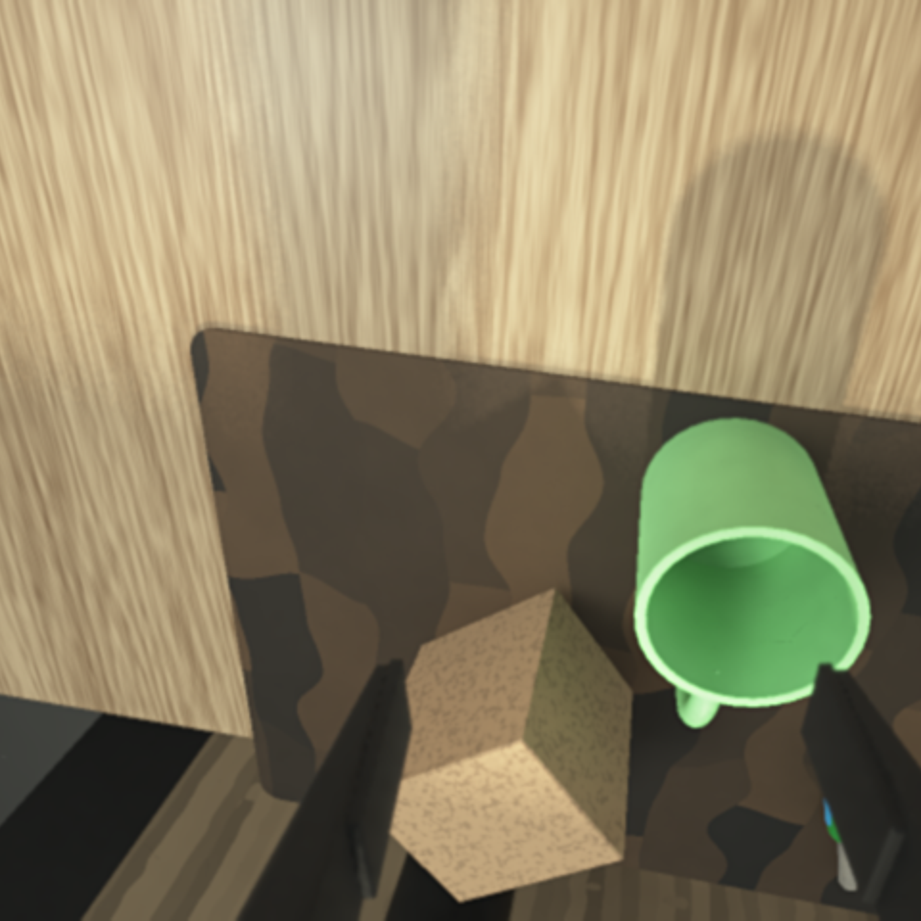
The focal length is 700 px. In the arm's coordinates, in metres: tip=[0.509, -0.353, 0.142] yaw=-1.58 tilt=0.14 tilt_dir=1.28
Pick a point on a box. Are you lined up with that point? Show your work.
Box: pixel (515, 753)
Spot straight below the gripper: (637, 376)
Gap right in the image ≈ -0.032 m
Gap up in the image ≈ -0.106 m
Image right, in the arm's axes = (cos(yaw), sin(yaw)) = (cos(-1.58), sin(-1.58)) = (-0.009, -1.000)
Image up, in the arm's axes = (-sin(yaw), cos(yaw)) = (1.000, -0.009)
Move = gap right × image right + gap up × image up = -0.032 × (-0.009, -1.000) + (-0.106) × (1.000, -0.009) = (-0.106, 0.033) m
Goal = tip + move = (0.509, -0.353) + (-0.106, 0.033) = (0.403, -0.320) m
Distance to move = √((-0.106)² + 0.033²) = 0.111 m
Lined up (within 0.02 m)? 0.111 ≥ 0.02, so no
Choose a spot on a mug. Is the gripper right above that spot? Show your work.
Mug: pixel (743, 588)
Spot straight below the gripper: (637, 376)
Gap right in the image ≈ 0.048 m
Gap up in the image ≈ -0.078 m
Image right, in the arm's axes = (cos(yaw), sin(yaw)) = (cos(-1.58), sin(-1.58)) = (-0.009, -1.000)
Image up, in the arm's axes = (-sin(yaw), cos(yaw)) = (1.000, -0.009)
Move = gap right × image right + gap up × image up = 0.048 × (-0.009, -1.000) + (-0.078) × (1.000, -0.009) = (-0.078, -0.047) m
Goal = tip + move = (0.509, -0.353) + (-0.078, -0.047) = (0.431, -0.400) m
Distance to move = √((-0.078)² + (-0.047)²) = 0.091 m
Lined up (within 0.02 m)? 0.091 ≥ 0.02, so no
